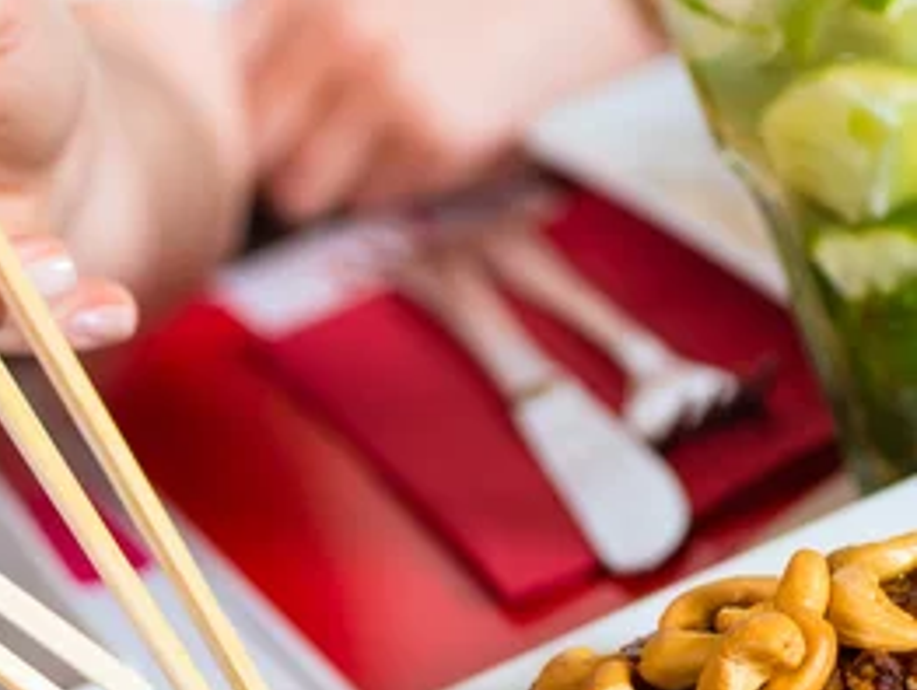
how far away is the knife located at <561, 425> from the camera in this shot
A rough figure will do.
approximately 86 centimeters
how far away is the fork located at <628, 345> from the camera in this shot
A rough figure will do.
approximately 89 centimeters
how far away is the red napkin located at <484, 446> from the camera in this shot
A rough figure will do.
approximately 88 centimeters
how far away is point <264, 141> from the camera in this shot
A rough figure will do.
approximately 115 centimeters
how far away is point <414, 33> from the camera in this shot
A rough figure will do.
approximately 112 centimeters
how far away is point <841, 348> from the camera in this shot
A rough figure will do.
approximately 78 centimeters
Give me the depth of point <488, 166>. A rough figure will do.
approximately 106 centimeters
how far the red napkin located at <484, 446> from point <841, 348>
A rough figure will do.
approximately 13 centimeters
